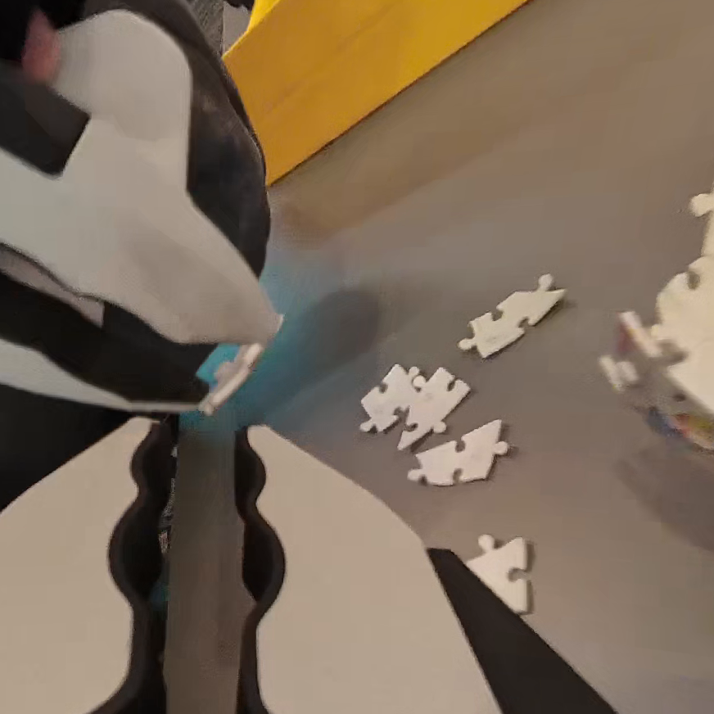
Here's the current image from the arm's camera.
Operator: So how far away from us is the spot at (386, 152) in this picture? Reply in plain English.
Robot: I'd say 18.5 inches.
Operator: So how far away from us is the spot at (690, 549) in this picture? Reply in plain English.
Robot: I'd say 8.9 inches.
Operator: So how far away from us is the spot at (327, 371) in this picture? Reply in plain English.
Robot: I'd say 15.6 inches.
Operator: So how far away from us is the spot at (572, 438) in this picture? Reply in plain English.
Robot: I'd say 10.8 inches.
